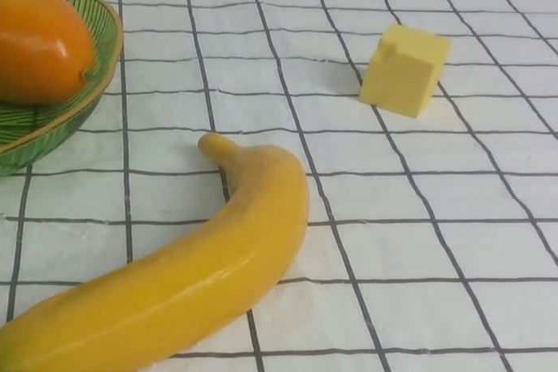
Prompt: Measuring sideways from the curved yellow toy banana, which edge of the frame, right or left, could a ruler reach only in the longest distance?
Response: right

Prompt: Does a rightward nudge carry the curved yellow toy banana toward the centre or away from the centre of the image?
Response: toward the centre

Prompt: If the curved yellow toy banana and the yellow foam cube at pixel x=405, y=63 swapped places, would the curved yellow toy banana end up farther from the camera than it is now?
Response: yes

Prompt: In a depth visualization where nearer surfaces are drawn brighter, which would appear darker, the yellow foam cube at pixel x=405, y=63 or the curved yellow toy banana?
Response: the yellow foam cube

